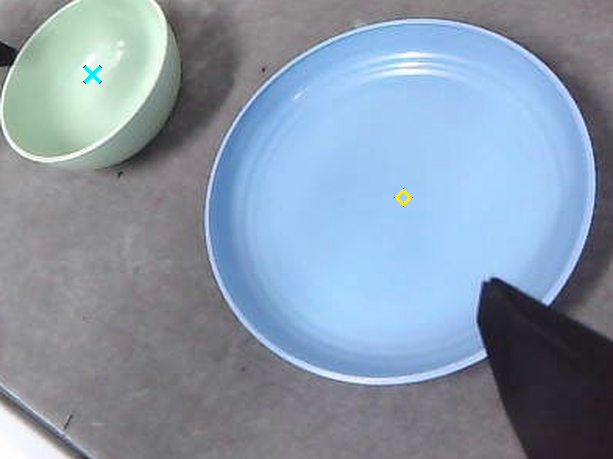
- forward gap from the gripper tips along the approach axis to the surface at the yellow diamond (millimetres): 229
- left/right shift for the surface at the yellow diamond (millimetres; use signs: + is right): 96
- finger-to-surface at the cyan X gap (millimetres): 432
